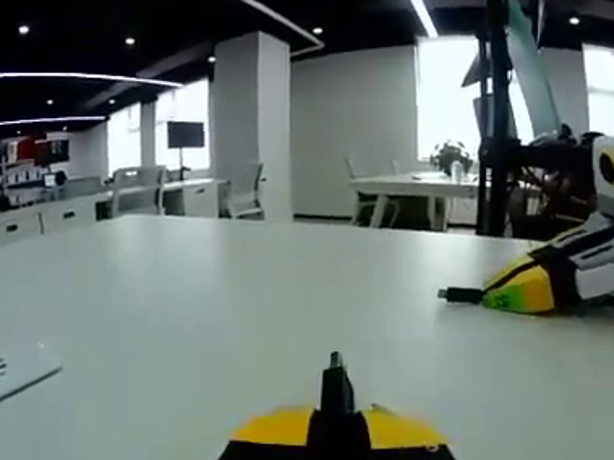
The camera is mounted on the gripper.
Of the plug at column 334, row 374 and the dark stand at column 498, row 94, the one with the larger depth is the dark stand.
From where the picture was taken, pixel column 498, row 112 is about 52.9 cm away.
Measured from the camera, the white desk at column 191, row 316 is 22.6 cm away.
